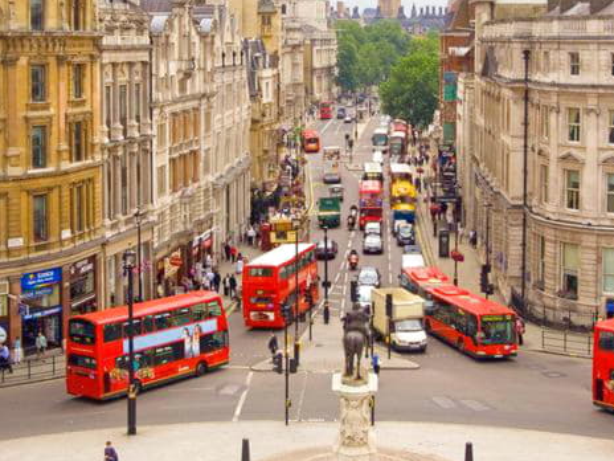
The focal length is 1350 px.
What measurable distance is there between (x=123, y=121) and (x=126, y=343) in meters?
17.7

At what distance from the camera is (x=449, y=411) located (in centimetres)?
4578

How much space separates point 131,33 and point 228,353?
18.0 metres

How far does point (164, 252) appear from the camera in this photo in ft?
225

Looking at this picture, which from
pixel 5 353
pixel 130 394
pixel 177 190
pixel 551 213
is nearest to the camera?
pixel 130 394

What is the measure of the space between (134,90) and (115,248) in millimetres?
7902

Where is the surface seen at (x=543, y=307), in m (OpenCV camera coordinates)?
(10.79, 3.54, 61.40)

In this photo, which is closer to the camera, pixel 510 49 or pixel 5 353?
pixel 5 353

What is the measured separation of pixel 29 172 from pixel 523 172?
24.8 metres

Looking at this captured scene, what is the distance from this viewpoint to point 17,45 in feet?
174

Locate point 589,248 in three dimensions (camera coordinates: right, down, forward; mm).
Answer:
(12438, 787, 59148)

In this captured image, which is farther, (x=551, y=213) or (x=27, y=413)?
(x=551, y=213)

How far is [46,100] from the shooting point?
54690 mm

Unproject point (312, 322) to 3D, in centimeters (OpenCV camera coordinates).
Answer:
(28, 428, 6262)

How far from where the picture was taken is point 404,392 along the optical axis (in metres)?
48.6

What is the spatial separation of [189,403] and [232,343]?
37.5 feet

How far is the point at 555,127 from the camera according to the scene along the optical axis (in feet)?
198

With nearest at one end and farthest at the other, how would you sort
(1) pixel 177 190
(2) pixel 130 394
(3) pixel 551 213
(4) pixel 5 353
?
1. (2) pixel 130 394
2. (4) pixel 5 353
3. (3) pixel 551 213
4. (1) pixel 177 190

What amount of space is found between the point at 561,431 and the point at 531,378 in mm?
8104

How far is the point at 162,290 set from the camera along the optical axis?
6746cm

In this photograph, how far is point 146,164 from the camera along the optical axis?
65617 mm

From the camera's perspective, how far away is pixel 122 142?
202ft

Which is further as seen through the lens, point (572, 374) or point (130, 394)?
point (572, 374)
